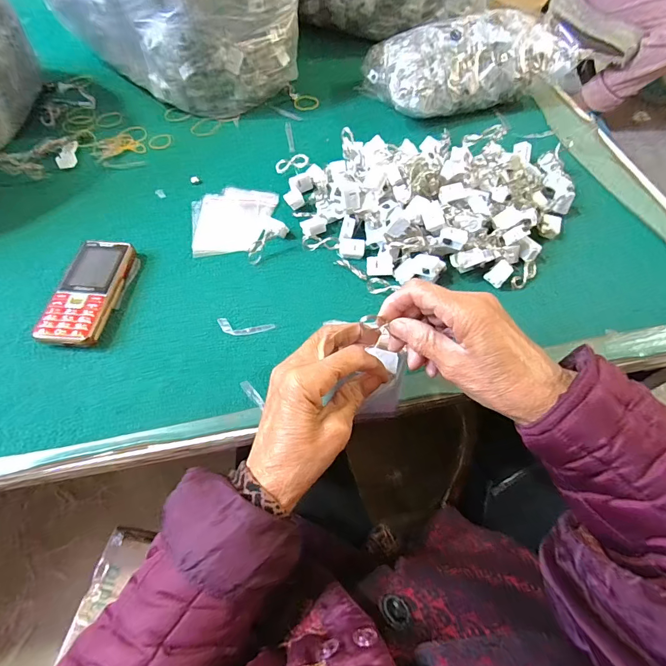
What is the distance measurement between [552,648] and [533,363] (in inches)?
6.05

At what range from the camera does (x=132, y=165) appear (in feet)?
1.683

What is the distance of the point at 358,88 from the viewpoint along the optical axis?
23.45 inches

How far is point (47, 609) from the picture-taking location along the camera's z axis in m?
0.702

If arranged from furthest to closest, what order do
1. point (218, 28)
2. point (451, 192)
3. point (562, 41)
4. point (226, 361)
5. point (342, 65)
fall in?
point (342, 65), point (562, 41), point (218, 28), point (451, 192), point (226, 361)

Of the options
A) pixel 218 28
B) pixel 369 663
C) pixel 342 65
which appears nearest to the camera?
pixel 369 663

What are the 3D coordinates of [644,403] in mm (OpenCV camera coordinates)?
(191, 43, 233)

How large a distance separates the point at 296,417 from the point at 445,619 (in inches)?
7.10

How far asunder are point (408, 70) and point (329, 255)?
0.302 m

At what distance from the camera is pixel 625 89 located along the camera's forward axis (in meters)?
1.285

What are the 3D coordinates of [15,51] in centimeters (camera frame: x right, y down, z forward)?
(-41.6, -36.8, 50.1)

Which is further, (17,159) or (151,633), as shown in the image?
(17,159)

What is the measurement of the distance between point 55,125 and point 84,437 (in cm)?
47.7

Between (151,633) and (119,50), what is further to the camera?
(119,50)

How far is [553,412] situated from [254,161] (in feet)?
1.527

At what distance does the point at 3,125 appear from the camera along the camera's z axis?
0.501 meters

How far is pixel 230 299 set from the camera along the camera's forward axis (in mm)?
401

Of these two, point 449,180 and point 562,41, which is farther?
point 562,41

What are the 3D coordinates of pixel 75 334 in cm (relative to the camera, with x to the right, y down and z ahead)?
(-24.3, 0.2, 35.7)

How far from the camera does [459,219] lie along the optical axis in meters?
0.413

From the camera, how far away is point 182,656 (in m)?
0.225

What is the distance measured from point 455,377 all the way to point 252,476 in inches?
5.95

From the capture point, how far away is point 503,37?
0.524 metres
